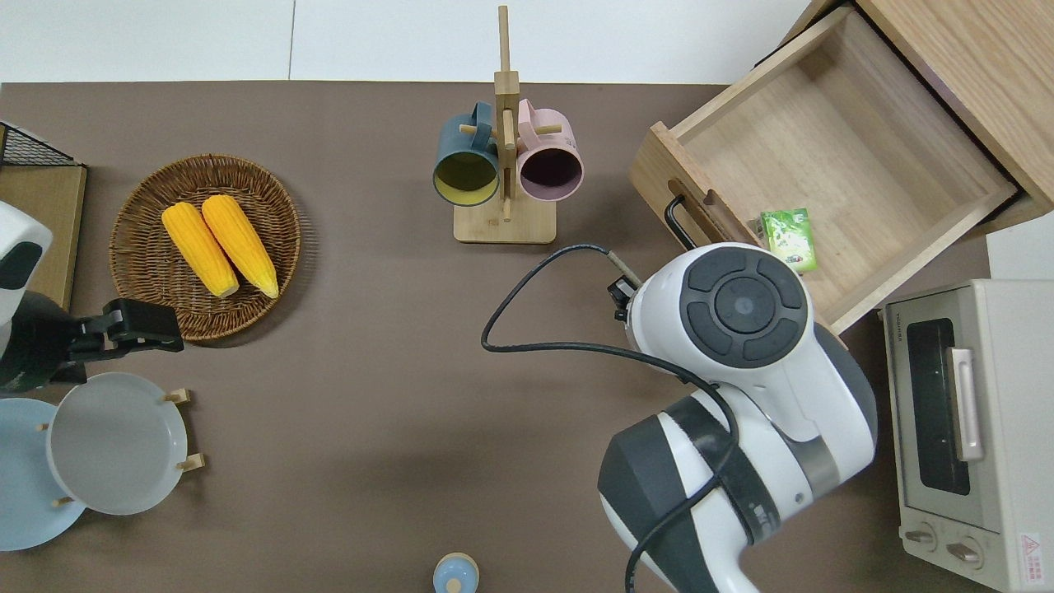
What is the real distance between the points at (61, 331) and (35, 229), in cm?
8.7
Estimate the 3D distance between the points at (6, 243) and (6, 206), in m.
0.030
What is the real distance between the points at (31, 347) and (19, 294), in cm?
4.4
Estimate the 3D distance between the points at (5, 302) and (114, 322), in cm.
8.2
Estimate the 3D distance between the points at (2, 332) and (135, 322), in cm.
8.8
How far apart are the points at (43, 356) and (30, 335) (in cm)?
1.8
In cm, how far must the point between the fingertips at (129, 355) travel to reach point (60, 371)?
5.0
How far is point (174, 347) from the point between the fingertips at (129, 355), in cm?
5.1
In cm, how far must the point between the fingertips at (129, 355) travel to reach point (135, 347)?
7.1
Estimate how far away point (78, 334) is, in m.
0.414
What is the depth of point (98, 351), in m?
0.442
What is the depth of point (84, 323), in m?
0.426
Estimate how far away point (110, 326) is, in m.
0.424
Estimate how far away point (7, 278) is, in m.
0.341
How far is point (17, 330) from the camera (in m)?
0.365
